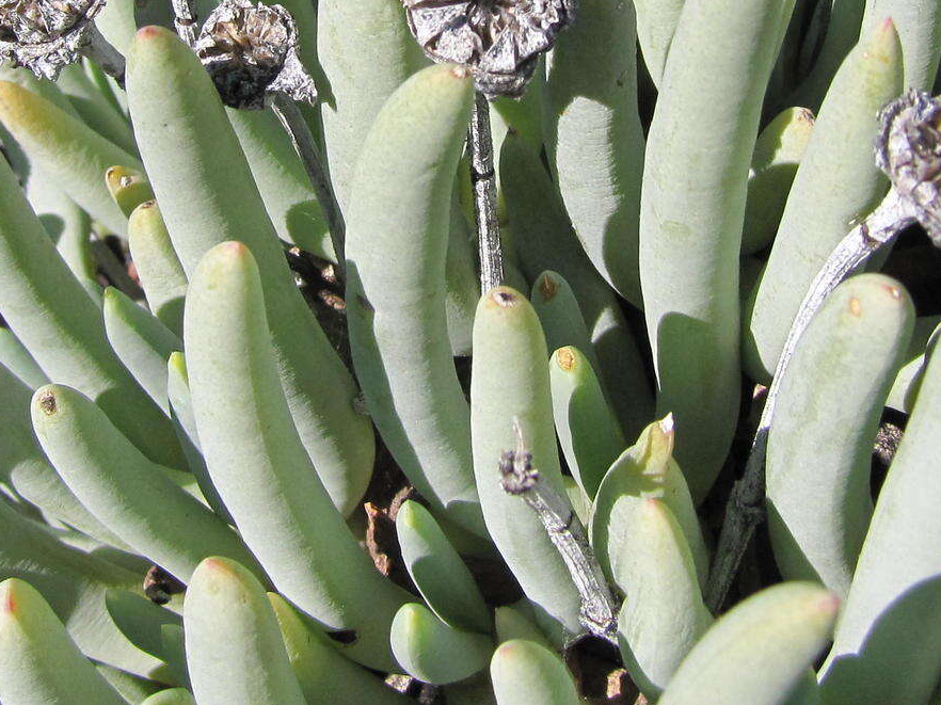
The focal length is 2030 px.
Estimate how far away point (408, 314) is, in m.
0.178
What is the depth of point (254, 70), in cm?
19.2
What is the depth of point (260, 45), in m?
0.192
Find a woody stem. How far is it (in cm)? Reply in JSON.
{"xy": [759, 449], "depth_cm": 18.2}
